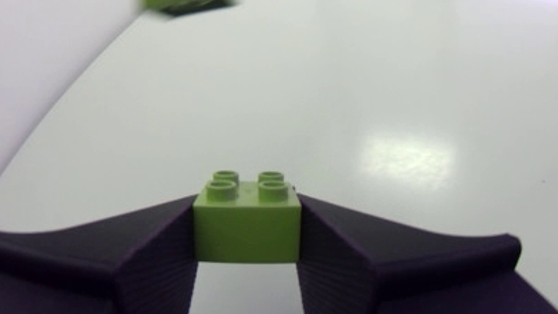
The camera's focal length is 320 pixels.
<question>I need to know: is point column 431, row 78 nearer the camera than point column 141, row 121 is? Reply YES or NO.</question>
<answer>YES</answer>
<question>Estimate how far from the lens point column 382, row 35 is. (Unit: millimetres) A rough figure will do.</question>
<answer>332 mm</answer>
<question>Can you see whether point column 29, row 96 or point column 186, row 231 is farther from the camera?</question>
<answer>Point column 29, row 96</answer>
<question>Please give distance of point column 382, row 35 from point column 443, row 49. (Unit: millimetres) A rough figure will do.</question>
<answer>75 mm</answer>
